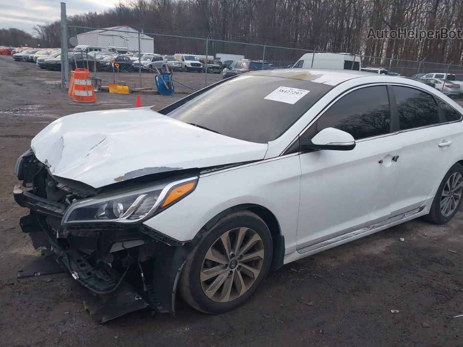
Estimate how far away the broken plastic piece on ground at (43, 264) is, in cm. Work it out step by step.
Edge pixels: (17, 277), (64, 271)
True size ≈ 38.3 cm
Apparent size = √((64 - 17)² + (277 - 271)²) = 47 px
Focal length ≈ 400 px
Distance = focal length · true size / apparent size = 400 · 38.3 / 47 = 326.0 cm
